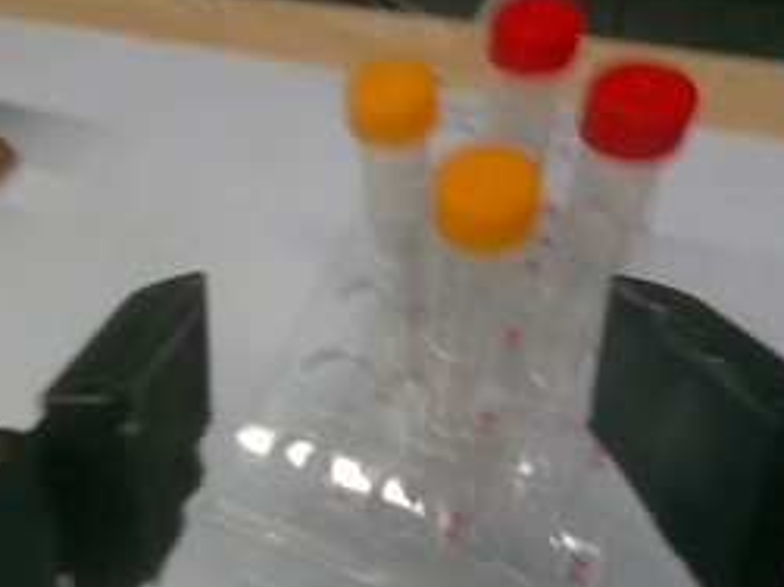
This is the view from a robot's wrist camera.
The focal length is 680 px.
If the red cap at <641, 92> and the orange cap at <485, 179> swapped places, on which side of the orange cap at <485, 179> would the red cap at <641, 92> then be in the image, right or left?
Left
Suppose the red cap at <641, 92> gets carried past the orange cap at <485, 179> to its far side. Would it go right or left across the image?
Left
